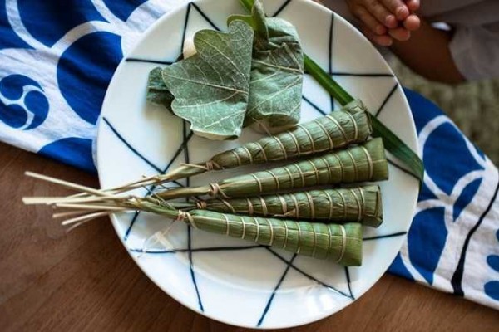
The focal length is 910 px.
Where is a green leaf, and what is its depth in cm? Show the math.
Pixel: (214, 81)
Opposite edges: (200, 135), (230, 22)
Apparent span = √((230 - 200)² + (135 - 22)²) = 117 px
Actual span ≈ 9.3 cm
Distance from the camera = focal length · actual span / apparent span = 910 · 9.3 / 117 = 72.3 cm
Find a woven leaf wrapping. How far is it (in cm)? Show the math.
Pixel: (300, 173)
Opposite edges: (159, 195), (385, 158)
Apparent span = √((385 - 159)² + (195 - 158)²) = 229 px
Actual span ≈ 18.7 cm
Distance from the camera = focal length · actual span / apparent span = 910 · 18.7 / 229 = 74.3 cm
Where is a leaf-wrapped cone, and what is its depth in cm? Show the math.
Pixel: (287, 144)
Opposite edges: (134, 187), (370, 120)
Apparent span = √((370 - 134)² + (187 - 120)²) = 245 px
Actual span ≈ 20.0 cm
Distance from the camera = focal length · actual span / apparent span = 910 · 20.0 / 245 = 74.3 cm
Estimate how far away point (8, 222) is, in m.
0.732
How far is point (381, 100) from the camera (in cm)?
78.3
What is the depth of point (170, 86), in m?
0.717
